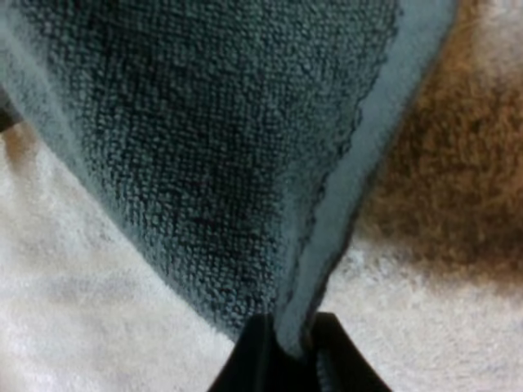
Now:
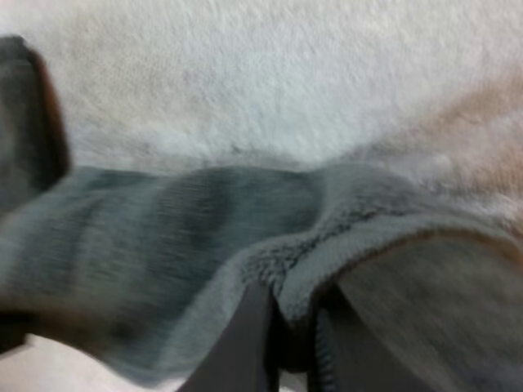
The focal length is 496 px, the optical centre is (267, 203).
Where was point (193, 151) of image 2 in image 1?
out of view
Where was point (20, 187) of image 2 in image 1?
out of view
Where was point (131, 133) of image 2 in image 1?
out of view
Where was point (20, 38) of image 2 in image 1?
out of view
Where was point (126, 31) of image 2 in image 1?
out of view
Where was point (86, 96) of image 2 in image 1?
out of view
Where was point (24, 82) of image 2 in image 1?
out of view
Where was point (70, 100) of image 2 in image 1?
out of view
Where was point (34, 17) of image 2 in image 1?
out of view
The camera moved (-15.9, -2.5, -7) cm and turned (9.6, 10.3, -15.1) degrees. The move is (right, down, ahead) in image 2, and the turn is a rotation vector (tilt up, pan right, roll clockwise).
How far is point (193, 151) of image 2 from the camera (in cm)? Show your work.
In image 1: out of view, so can't triangulate
Estimated depth ≈ 34.1 cm
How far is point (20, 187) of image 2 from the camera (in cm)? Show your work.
In image 1: out of view, so can't triangulate
Estimated depth ≈ 39.4 cm
